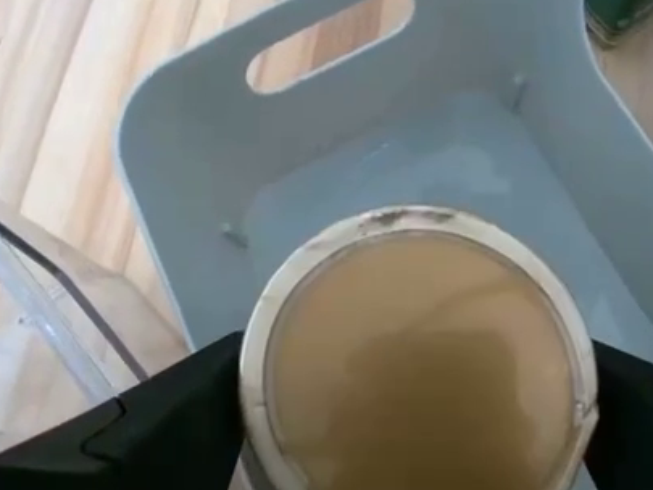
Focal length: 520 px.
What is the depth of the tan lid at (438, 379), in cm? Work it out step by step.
True size ~ 5.7 cm
Opposite edges: (242, 379), (594, 379)
Size in the image = 594 - 242 = 352 px
Distance from the camera = focal length * true size / size in the image = 520 * 5.7 / 352 = 8.4 cm
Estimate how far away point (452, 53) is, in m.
0.189
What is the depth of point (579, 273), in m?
0.196
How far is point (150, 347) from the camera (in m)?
0.210
